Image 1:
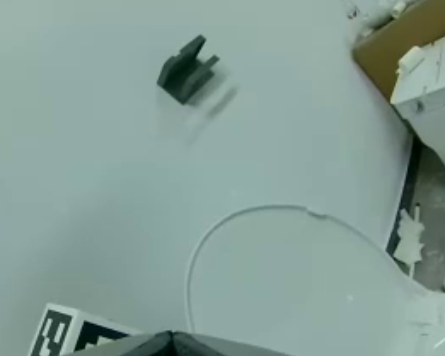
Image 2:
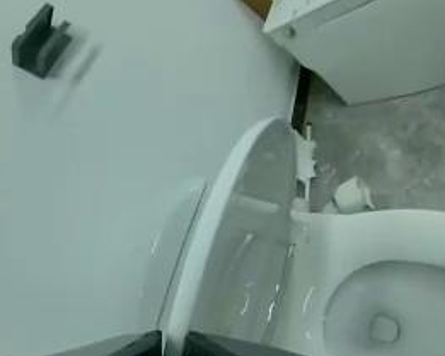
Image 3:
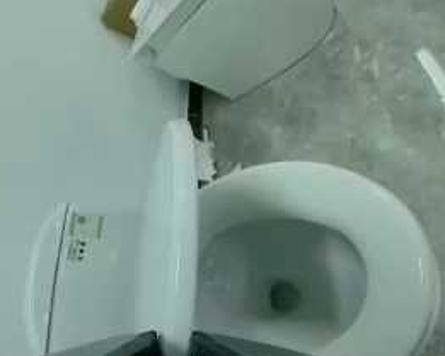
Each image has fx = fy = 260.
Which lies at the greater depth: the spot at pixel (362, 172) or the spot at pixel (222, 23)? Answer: The spot at pixel (222, 23).
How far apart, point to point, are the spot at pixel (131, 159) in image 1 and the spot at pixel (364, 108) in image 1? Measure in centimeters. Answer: Roughly 102.1 cm.
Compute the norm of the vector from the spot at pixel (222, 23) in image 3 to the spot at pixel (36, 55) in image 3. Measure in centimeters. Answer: Roughly 73.3 cm.
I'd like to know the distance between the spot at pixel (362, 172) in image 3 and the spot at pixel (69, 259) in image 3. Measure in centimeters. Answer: Roughly 74.4 cm.
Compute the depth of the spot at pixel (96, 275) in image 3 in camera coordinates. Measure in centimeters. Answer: Roughly 47.4 cm.
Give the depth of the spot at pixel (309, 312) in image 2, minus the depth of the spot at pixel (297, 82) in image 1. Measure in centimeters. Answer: -51.1 cm.
